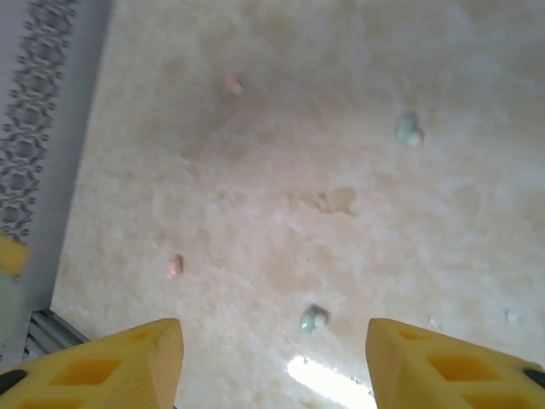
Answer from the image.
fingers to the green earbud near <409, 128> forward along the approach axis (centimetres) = 21.8
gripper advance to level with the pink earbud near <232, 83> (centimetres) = 35.4
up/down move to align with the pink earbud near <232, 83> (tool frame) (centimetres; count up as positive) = 3.2
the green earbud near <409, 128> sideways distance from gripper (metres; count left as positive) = -0.117
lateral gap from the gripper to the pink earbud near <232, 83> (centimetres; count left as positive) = 4.6
